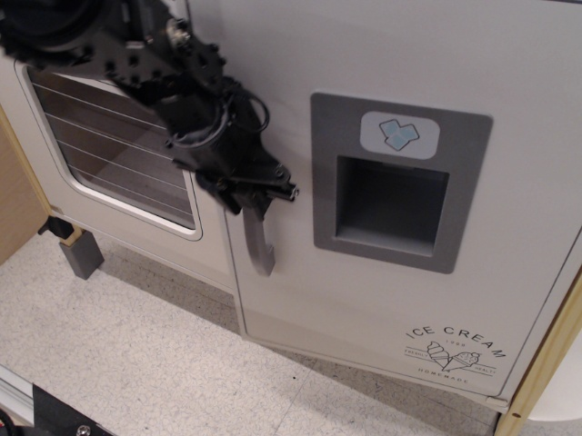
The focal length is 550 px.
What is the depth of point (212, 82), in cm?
31.3
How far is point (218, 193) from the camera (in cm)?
41.2
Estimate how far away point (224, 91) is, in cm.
34.6
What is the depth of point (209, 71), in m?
0.31
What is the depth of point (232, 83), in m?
0.35
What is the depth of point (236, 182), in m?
0.40
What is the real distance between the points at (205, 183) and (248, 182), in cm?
3.7
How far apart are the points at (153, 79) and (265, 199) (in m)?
0.14
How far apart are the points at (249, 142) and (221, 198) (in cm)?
6.0
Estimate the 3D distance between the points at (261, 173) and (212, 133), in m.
0.05
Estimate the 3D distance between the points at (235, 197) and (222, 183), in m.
0.03
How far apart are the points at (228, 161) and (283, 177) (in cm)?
3.8
